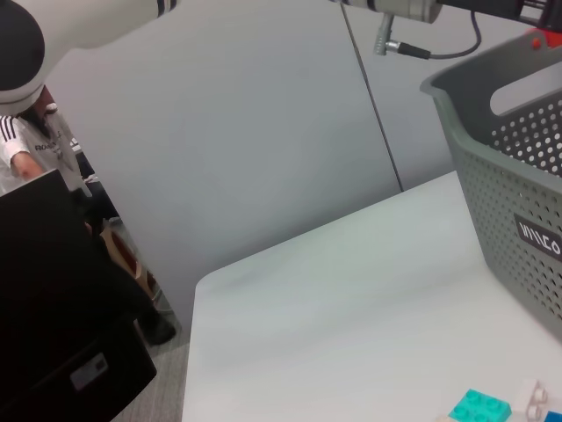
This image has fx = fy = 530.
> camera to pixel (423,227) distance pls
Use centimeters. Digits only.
63.8
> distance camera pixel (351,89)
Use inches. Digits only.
28.9
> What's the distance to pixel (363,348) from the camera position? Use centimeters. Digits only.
48.7
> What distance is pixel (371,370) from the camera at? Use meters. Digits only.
0.458
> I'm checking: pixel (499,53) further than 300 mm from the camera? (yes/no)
Yes.
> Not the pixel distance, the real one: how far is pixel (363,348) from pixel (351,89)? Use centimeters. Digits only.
38.5
